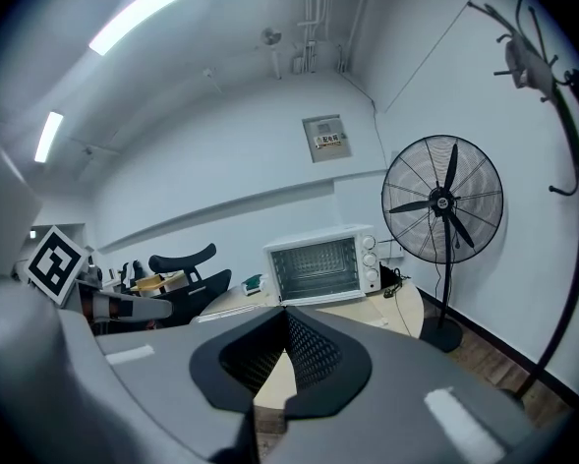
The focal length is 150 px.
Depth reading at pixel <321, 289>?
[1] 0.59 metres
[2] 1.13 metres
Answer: 1
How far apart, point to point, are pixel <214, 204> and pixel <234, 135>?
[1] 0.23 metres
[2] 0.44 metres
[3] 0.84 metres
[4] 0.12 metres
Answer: 3
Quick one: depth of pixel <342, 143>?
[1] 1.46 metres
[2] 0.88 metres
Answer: 1
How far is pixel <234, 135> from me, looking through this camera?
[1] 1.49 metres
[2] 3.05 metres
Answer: 1
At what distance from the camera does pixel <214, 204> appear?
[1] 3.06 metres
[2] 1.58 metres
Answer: 2
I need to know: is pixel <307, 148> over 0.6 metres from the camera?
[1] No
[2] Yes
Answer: 2
